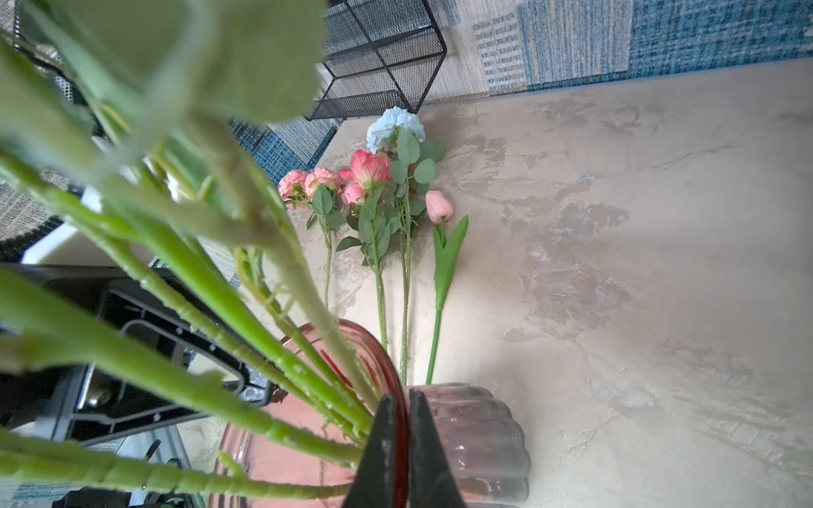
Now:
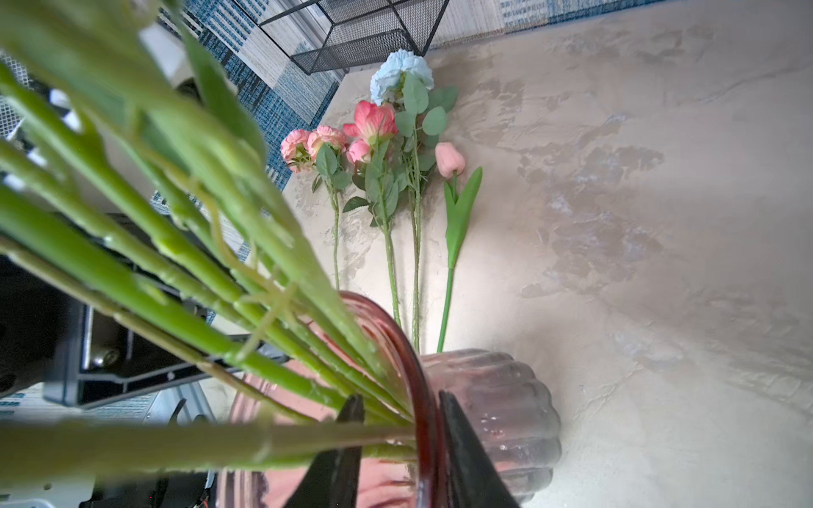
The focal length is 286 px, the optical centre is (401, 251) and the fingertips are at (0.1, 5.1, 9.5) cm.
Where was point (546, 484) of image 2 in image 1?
out of view
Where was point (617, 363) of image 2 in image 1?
[594, 409]
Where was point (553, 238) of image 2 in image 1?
[533, 285]
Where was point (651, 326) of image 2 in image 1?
[624, 373]
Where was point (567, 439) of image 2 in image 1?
[548, 486]
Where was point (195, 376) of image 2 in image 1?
[182, 417]
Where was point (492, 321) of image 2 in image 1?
[477, 362]
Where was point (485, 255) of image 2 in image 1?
[471, 298]
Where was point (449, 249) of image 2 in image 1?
[437, 291]
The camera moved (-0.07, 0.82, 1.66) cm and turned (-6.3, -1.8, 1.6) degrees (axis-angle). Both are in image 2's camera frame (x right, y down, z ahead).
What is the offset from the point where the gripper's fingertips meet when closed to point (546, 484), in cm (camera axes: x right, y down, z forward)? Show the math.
Same point in image 1: out of view, so can't triangulate
Depth by eye ~ 21.1 cm
Right of the camera ~ 10.7 cm
Down from the camera ~ 16.0 cm
From the fingertips = (right, down, depth) - fingertips = (10.7, 16.0, 21.1) - (0.1, 5.1, 9.5) = (10.6, 10.9, 11.6) cm
Is that point where the fingertips would close? no
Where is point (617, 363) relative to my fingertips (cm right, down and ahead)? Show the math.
Same point in image 1: (594, 409)
Lens distortion: small
Corrected for the turn = (594, 409) rotated by (6.3, 1.8, -1.6) degrees = (601, 368)
Disparity in x = 601 - 617 = -16 px
Pixels from centre = 601 - 401 = 200 px
Depth = (focal length * move right - pixels from centre * move ahead) / disparity = (286 * (-0.07) - 200 * 1.66) / (-16) = (-20.02 - 332) / (-16) = -352.02 / (-16) = 22.0 cm
Right of the camera ~ 16.6 cm
Down from the camera ~ 8.0 cm
From the fingertips = (right, down, depth) - fingertips = (16.6, 8.0, 22.0) - (0.1, 5.1, 9.5) = (16.5, 2.9, 12.5) cm
Is that point where the fingertips would close? no
